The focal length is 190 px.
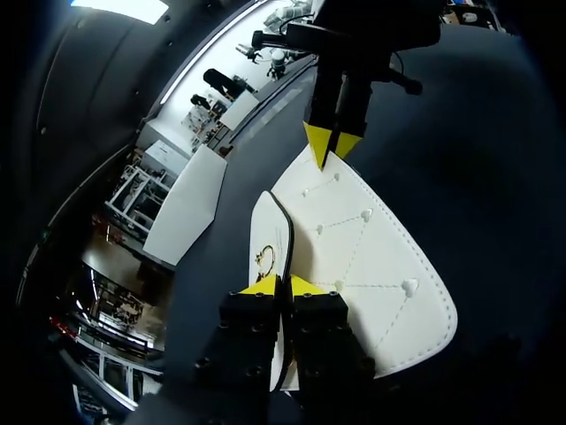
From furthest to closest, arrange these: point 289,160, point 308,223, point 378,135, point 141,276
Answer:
point 141,276 > point 289,160 > point 378,135 > point 308,223

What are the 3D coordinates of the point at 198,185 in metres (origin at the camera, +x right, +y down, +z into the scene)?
(-0.259, -0.078, 0.534)

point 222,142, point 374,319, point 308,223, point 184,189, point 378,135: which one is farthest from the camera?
point 222,142

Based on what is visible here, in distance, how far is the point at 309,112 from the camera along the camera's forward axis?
0.138m

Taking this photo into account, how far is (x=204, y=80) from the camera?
306.1cm

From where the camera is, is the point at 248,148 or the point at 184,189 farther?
the point at 248,148

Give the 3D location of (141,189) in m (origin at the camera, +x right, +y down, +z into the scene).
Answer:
(-2.751, -0.425, 2.861)

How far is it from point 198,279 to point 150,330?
4048 mm

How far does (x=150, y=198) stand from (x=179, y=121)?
2.563 metres

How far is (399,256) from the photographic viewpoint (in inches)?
2.97

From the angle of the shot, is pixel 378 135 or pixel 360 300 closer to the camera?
pixel 360 300

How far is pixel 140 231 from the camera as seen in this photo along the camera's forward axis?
2.229m

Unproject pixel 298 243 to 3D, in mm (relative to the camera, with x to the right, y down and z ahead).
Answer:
(12, 26, 147)

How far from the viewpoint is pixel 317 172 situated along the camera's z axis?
16.7 cm

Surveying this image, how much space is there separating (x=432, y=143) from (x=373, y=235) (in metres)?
0.156

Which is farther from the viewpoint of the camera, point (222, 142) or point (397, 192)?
point (222, 142)

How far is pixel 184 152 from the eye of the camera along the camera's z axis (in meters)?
4.361

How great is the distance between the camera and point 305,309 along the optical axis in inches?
2.85

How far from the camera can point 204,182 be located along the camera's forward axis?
56.9 centimetres

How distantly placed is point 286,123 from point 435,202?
1.545 feet

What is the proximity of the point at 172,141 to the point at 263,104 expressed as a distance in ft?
13.986

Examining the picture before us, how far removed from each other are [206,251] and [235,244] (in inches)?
5.75

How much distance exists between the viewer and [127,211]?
2313mm
